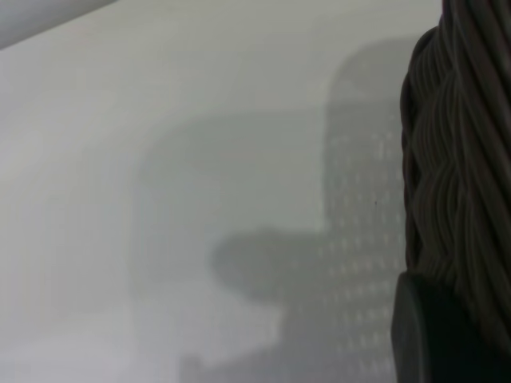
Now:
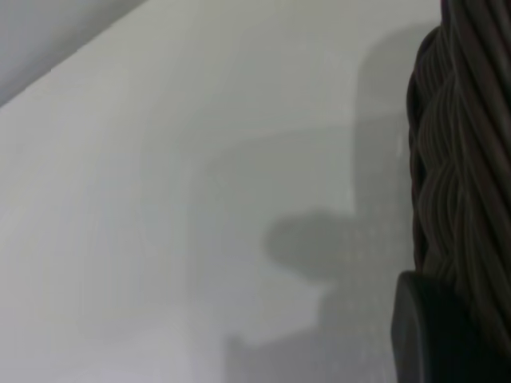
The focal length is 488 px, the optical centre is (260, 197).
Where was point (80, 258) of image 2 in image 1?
[71, 215]
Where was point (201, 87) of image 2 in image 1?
[236, 74]
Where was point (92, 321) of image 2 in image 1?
[68, 282]
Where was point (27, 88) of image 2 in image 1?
[56, 31]
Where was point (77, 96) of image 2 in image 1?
[106, 52]
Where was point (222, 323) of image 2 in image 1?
[205, 313]
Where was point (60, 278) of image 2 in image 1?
[45, 230]
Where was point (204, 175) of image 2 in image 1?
[220, 161]
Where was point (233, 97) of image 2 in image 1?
[266, 92]
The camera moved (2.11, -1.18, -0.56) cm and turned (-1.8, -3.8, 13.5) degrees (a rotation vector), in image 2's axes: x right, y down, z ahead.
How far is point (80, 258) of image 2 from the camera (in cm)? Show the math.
Match in image 1: (71, 215)
Lens distortion: small
With the camera's turn undone = (71, 215) rotated by (1.8, 3.8, -13.5) degrees = (115, 238)
Shift in x = 115 - 80 = 35 px
Pixels from centre = 115 - 260 = -145 px
Depth = (focal length * move right - pixels from centre * move ahead) / shift = (488 * 2.11 - (-145) * (-0.56)) / 35 = (1029.68 - 81.2) / 35 = 948.48 / 35 = 27.1 cm
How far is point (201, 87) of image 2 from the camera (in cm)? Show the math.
Match in image 1: (236, 74)
Lens distortion: small
With the camera's turn undone = (236, 74) rotated by (1.8, 3.8, -13.5) degrees = (238, 63)
Shift in x = 238 - 201 = 37 px
Pixels from centre = 238 - 260 = -22 px
Depth = (focal length * move right - pixels from centre * move ahead) / shift = (488 * 2.11 - (-22) * (-0.56)) / 37 = (1029.68 - 12.32) / 37 = 1017.36 / 37 = 27.5 cm
